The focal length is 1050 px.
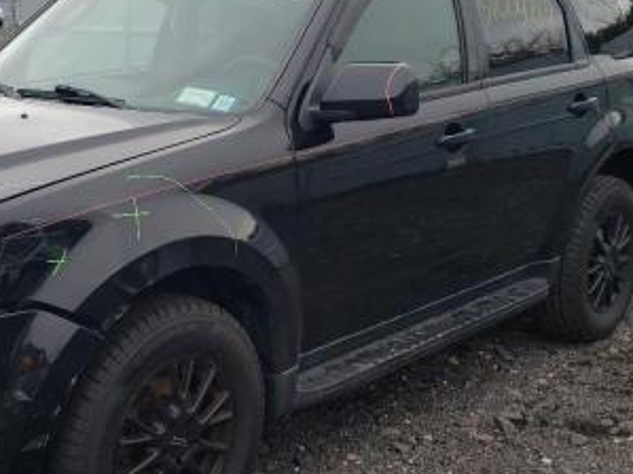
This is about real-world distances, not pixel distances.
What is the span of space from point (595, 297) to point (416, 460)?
161 centimetres

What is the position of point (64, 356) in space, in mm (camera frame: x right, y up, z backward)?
(-626, -298, -2550)

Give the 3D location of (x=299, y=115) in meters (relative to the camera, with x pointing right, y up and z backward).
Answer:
(-0.05, 0.38, -3.28)

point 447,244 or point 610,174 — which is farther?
point 610,174

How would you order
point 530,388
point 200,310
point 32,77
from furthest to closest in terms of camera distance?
point 530,388
point 32,77
point 200,310

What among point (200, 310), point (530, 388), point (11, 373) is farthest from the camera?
point (530, 388)

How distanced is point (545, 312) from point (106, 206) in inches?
107

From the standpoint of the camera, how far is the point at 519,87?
14.1 ft

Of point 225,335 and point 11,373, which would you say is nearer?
point 11,373

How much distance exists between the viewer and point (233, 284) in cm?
311

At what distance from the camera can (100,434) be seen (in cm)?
267

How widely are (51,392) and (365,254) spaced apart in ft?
4.42

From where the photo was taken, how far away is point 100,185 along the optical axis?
2.73 m

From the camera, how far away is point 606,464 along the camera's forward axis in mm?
3884

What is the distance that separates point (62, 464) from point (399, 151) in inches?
63.9

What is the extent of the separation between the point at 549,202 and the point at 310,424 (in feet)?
4.62

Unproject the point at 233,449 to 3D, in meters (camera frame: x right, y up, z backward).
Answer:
(-0.25, -0.64, -3.13)

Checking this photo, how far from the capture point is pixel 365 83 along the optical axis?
3185mm

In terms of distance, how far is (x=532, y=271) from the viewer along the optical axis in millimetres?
4611

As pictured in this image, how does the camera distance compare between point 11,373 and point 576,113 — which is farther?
point 576,113

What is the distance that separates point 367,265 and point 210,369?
2.63 feet

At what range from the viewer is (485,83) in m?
4.12

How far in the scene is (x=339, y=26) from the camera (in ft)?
11.4
